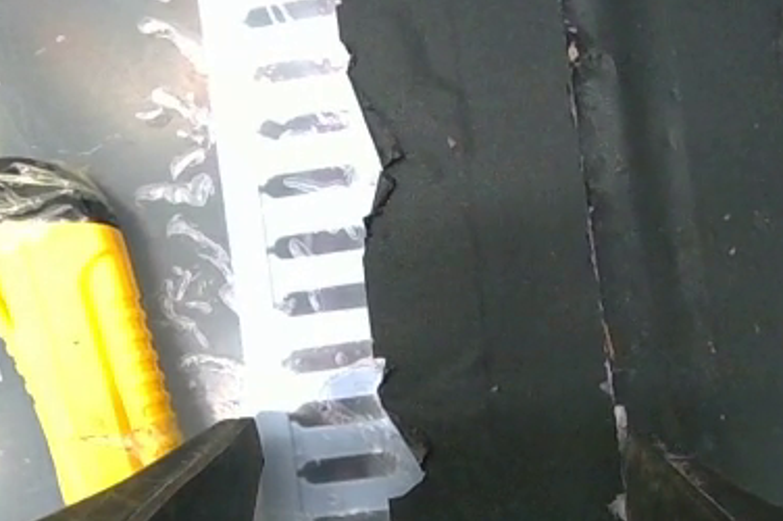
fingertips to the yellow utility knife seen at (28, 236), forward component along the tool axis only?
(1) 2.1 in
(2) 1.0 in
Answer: (2)
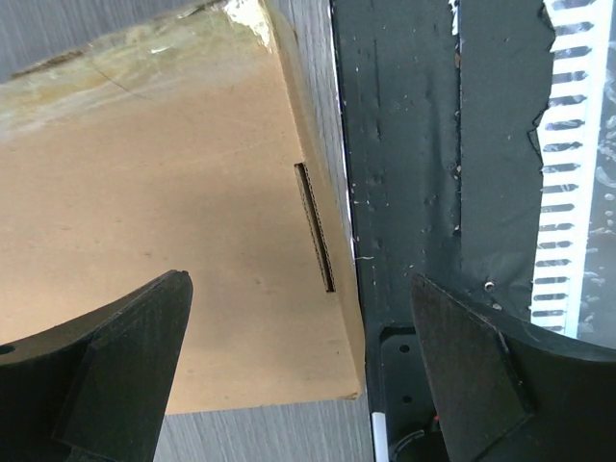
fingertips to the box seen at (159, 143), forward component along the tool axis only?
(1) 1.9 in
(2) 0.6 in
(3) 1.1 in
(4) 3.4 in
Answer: (1)
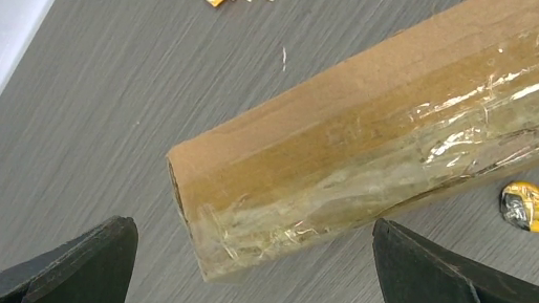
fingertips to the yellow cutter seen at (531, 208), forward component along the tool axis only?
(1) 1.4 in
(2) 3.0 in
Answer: (2)
